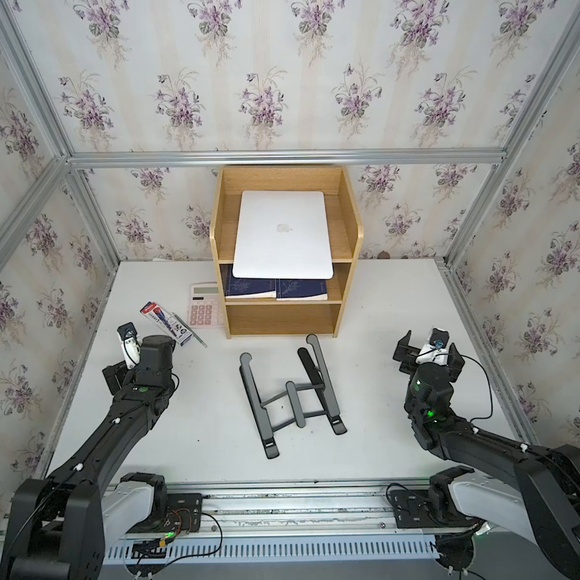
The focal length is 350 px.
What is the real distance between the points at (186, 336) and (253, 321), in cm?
19.7
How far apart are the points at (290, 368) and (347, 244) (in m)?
0.38
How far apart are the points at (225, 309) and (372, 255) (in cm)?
62.2
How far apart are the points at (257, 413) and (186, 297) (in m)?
0.46
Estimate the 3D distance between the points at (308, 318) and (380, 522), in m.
0.53
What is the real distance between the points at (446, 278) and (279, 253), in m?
0.73
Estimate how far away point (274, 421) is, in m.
0.88
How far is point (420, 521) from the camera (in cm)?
73.3
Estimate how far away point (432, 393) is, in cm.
64.6
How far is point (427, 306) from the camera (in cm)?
111.6
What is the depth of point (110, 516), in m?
0.51
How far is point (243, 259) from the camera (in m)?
0.77
